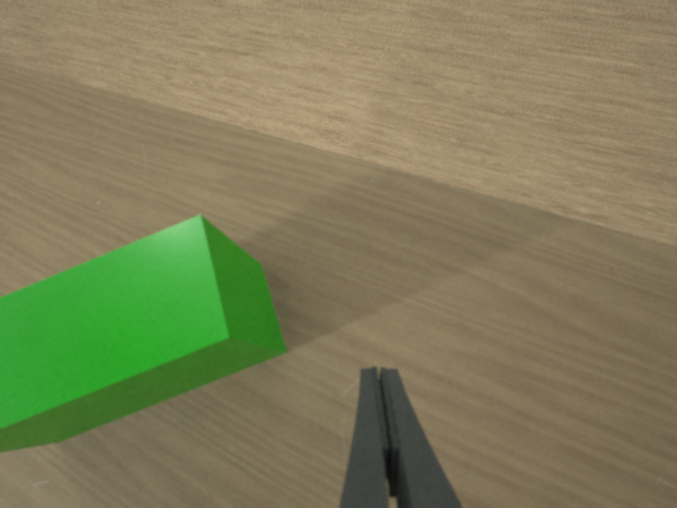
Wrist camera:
- Need depth of the block at 130,332 from the camera. (Unit: millimetres)
- 123 mm
- Need to know the nearer one: point 462,207 or point 33,117.
- point 462,207
- Is point 513,388 more than 300 mm from where the picture was taken?
- no
